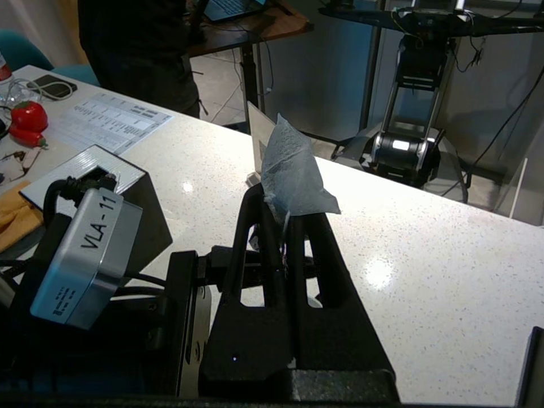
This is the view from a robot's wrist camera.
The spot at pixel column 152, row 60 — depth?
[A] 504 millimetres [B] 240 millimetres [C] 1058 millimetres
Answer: [C] 1058 millimetres
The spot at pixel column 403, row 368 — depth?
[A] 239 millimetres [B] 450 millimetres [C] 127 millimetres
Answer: [B] 450 millimetres
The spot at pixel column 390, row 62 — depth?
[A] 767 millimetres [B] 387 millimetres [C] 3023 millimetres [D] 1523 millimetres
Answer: [D] 1523 millimetres
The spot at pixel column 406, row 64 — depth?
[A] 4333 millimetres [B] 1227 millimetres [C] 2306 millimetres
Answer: [B] 1227 millimetres
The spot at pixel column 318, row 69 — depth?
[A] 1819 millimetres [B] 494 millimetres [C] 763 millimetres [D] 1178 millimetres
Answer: [A] 1819 millimetres
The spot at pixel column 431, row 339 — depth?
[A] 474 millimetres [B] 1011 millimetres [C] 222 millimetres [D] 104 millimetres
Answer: [A] 474 millimetres
